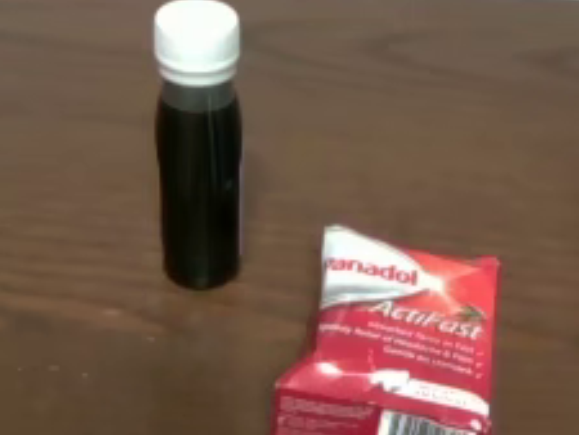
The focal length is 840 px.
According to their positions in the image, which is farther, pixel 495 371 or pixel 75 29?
pixel 75 29

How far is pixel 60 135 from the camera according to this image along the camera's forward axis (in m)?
0.43

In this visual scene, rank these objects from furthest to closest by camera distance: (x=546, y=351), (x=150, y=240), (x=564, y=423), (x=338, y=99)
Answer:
(x=338, y=99)
(x=150, y=240)
(x=546, y=351)
(x=564, y=423)

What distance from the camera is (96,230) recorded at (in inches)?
14.70

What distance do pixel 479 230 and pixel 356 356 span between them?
5.32 inches

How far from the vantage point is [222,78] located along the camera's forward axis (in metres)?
0.29

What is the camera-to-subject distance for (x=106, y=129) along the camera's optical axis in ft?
1.43

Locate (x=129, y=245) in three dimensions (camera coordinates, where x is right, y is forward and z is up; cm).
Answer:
(-6.8, 36.7, -1.2)

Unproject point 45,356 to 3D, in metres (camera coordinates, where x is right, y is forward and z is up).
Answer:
(-0.089, 0.317, -0.051)

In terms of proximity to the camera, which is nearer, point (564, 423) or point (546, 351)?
point (564, 423)

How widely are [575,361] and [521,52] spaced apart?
26.4 cm

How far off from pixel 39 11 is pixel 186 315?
0.29 m

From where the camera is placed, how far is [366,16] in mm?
556

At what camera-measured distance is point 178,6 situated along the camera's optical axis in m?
0.29

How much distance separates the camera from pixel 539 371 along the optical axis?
32.0 centimetres

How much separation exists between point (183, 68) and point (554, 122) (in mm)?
254

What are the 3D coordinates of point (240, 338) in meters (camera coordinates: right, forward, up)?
(-0.018, 0.327, -0.046)

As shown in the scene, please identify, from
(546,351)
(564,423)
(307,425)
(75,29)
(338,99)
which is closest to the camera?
(307,425)

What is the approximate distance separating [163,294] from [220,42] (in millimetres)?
111

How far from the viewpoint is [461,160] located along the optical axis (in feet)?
1.40

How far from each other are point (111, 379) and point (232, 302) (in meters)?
0.06

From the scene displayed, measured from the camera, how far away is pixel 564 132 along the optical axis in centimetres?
45.5

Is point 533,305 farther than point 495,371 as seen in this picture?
Yes
